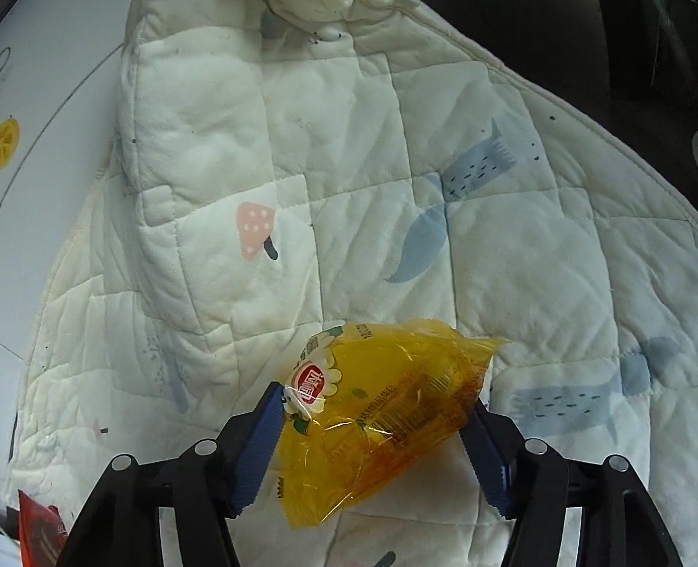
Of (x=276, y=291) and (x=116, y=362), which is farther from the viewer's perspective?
(x=116, y=362)

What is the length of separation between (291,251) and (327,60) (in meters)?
0.106

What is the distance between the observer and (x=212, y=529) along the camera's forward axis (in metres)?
0.043

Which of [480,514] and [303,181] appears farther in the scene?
[303,181]

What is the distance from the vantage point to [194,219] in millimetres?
122

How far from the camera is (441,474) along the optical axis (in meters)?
0.099

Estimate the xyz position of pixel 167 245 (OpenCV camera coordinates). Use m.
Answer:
(-0.081, -0.018, 0.121)

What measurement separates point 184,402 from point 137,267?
0.096 m

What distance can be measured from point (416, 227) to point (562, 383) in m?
0.095

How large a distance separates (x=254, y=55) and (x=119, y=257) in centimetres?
15.4

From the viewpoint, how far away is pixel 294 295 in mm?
162

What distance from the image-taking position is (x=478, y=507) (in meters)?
0.085

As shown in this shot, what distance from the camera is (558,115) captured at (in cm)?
11.2

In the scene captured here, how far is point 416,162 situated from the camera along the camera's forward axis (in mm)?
145

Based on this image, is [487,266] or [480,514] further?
[487,266]

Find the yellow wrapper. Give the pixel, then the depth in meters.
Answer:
[383, 409], 0.097 meters

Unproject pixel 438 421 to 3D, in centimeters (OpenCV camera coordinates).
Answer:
(2.9, 4.6, 9.3)

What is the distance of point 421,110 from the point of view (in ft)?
0.459
